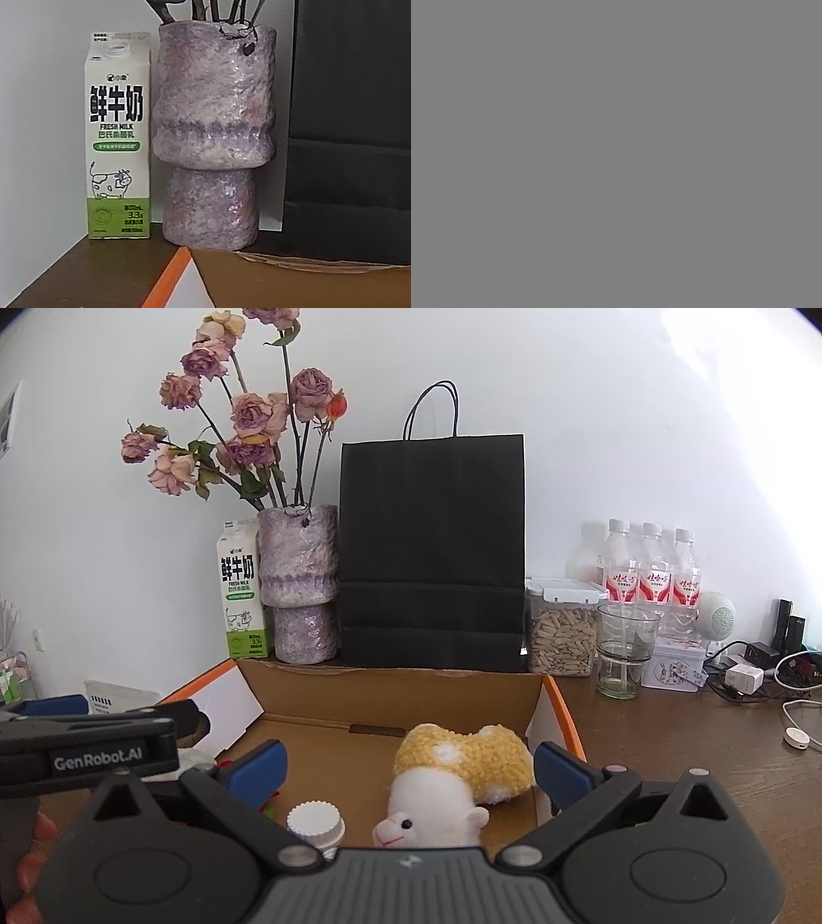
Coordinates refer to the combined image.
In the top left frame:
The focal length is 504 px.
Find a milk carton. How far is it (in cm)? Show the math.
Location: (118, 135)
Edges: (116, 238), (117, 33)
Apparent span = sqrt((117 - 116)^2 + (238 - 33)^2) = 205 px
Actual span: about 23.4 cm
Distance = focal length * actual span / apparent span = 504 * 23.4 / 205 = 57.5 cm
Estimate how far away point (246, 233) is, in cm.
55.5
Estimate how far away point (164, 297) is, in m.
0.287
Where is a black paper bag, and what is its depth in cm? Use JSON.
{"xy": [409, 115], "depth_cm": 47.9}
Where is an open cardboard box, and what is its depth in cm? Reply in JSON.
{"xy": [381, 297], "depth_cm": 34.9}
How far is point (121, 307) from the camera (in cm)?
41.6
